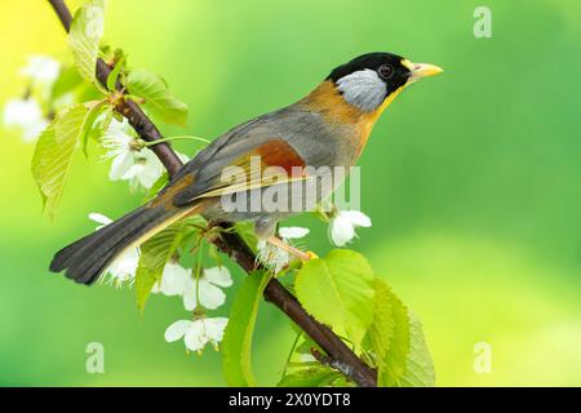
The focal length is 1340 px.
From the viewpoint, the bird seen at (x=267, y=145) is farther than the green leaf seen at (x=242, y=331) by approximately 0.088 m.
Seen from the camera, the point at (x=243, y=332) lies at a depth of 0.452 m.
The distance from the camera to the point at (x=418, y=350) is 0.460 m.
